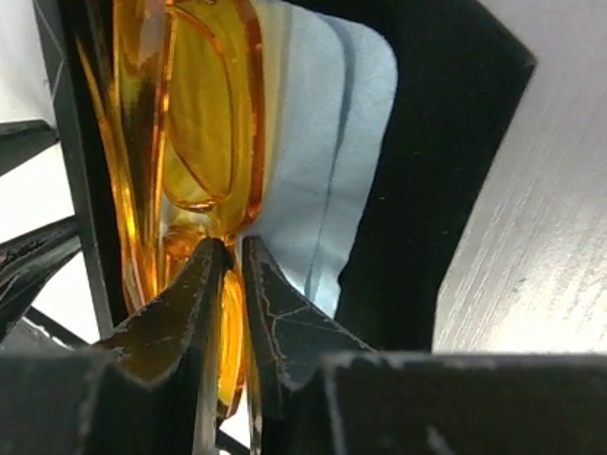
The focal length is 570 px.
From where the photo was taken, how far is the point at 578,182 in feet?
0.359

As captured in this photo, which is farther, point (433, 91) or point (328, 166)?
point (328, 166)

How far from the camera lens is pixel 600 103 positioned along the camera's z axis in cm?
9.9

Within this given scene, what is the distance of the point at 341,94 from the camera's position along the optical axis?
11.7 centimetres

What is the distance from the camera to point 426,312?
134 mm

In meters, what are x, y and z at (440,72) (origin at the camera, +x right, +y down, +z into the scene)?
(0.024, -0.028, 0.103)

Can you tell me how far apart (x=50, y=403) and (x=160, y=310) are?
0.063 m

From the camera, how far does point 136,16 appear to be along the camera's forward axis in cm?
11.4

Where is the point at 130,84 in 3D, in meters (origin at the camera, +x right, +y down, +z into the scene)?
(-0.039, -0.032, 0.122)

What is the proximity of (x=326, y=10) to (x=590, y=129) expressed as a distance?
0.051 m

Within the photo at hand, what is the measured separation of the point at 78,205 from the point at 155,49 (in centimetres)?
5.5

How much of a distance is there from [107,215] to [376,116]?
3.13 inches

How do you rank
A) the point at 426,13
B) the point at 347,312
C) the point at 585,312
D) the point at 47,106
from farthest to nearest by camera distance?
the point at 47,106, the point at 347,312, the point at 585,312, the point at 426,13

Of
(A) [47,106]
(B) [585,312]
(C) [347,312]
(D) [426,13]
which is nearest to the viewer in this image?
(D) [426,13]

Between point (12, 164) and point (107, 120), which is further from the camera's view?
point (12, 164)

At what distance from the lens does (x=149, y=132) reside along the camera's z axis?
12.8cm

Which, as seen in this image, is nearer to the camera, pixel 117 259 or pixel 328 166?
pixel 328 166

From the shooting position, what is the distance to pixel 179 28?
0.113 meters

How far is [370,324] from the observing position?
150mm

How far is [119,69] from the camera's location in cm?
12.1

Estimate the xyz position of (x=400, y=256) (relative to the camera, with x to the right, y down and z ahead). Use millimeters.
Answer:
(21, 6, 132)

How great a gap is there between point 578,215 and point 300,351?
0.065 m

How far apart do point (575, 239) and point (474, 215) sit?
0.019 meters
